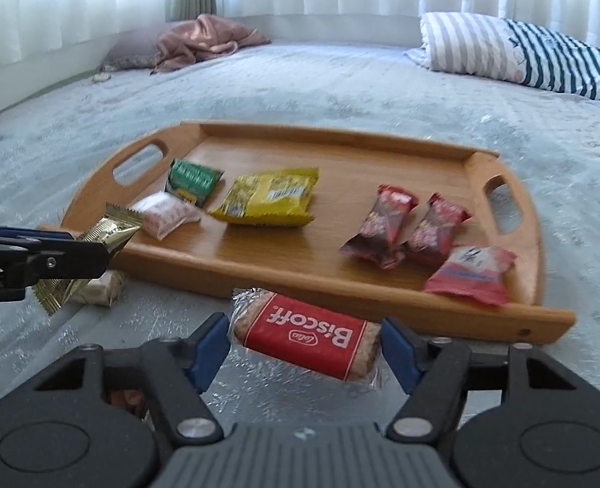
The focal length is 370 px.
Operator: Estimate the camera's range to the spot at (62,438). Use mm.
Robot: 47 mm
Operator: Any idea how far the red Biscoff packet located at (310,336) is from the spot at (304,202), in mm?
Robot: 149 mm
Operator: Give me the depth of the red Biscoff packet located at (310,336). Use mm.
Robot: 136 mm
